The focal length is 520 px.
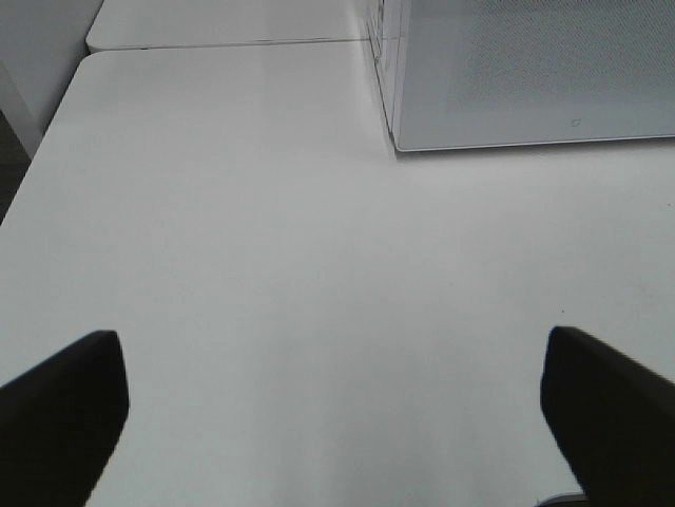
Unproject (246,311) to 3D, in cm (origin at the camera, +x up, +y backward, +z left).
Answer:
(-6.2, -40.3, 6.9)

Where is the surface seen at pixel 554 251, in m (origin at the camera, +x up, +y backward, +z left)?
(-0.018, -0.438, -0.183)

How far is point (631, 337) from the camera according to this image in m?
0.38

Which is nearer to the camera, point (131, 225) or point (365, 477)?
point (365, 477)

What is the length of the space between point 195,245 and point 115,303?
7.9cm

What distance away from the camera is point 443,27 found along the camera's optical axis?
41.8cm

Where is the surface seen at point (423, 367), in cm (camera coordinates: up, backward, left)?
(-9.7, -36.9, -6.2)

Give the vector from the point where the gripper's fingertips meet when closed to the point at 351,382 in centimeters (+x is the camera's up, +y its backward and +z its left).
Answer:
(-7.4, -24.1, -1.1)

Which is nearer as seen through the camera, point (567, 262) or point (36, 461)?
point (36, 461)

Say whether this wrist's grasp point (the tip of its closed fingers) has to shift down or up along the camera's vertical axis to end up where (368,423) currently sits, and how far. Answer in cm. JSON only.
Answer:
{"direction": "down", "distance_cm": 9.4}

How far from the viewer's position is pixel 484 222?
0.46m

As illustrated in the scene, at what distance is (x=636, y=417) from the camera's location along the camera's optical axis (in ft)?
0.29

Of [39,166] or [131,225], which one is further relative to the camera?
[39,166]

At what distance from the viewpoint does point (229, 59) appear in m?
0.66

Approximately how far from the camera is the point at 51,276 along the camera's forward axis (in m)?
0.43

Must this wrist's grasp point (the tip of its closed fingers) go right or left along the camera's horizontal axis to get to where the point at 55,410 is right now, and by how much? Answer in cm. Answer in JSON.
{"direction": "left", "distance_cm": 4.9}

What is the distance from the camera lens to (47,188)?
0.51 meters

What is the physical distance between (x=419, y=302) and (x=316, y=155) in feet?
0.66

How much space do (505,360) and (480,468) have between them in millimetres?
80

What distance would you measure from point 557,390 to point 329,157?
0.43m

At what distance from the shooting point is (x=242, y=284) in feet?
1.38

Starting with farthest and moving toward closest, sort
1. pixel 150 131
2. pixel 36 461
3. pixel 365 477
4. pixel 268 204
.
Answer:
pixel 150 131, pixel 268 204, pixel 365 477, pixel 36 461

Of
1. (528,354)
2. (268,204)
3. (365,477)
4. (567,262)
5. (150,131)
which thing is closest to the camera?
(365,477)

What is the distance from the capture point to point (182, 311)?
1.329 ft

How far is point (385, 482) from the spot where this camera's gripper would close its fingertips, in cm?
23.4

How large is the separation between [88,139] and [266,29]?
0.29 meters

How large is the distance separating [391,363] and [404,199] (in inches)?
6.75
